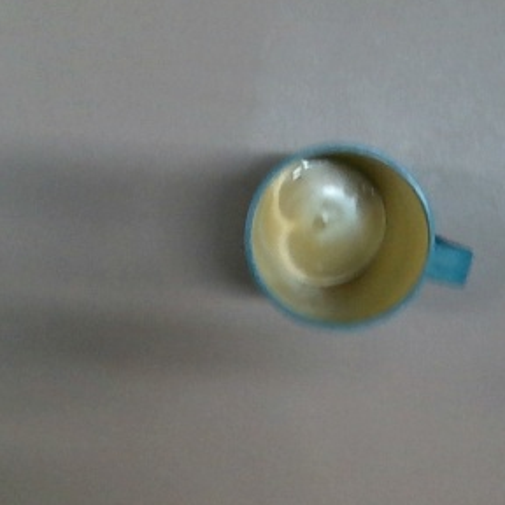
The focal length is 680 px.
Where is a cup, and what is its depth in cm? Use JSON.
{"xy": [342, 244], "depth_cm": 38.2}
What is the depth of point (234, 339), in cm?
39.5
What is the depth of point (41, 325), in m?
0.39
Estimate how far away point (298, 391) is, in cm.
40.1
